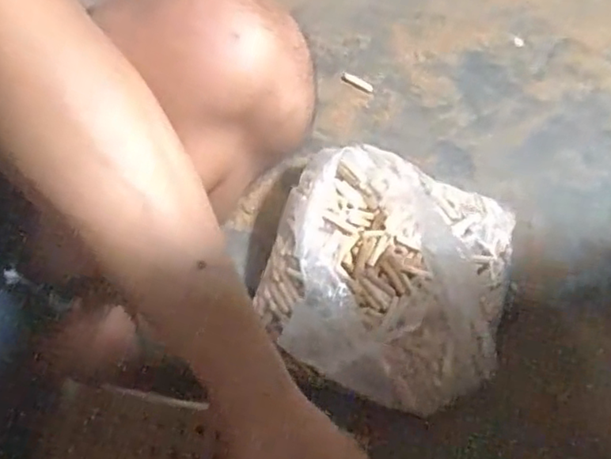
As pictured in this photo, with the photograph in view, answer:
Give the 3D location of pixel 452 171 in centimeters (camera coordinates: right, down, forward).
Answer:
(18.2, -7.2, 75.2)

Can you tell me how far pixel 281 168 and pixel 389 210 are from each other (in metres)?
0.14

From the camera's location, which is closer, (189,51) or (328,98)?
(189,51)

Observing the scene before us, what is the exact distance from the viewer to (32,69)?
253 mm

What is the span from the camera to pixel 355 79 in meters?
0.77

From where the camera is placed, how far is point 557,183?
73.6 cm

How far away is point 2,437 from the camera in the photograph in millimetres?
433

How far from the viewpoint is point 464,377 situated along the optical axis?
619mm

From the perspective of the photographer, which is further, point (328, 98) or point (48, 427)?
point (328, 98)

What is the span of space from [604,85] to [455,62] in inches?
7.50

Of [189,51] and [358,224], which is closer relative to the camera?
[189,51]

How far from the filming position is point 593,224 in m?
0.72

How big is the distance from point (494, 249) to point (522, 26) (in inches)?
12.79

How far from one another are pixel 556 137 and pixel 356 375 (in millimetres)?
403

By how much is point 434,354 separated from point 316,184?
0.717ft

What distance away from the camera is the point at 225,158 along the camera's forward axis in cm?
34.4

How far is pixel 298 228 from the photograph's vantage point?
65.0cm

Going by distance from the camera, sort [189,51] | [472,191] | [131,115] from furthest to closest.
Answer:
1. [472,191]
2. [189,51]
3. [131,115]

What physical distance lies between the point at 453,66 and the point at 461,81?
2.3cm

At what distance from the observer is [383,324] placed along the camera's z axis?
62.1cm

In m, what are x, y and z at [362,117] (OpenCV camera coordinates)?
(0.072, -0.142, 0.766)

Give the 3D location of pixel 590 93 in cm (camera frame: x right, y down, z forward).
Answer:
(36.3, -17.3, 77.1)

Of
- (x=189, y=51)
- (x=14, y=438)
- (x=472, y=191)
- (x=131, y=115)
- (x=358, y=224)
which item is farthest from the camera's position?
(x=472, y=191)
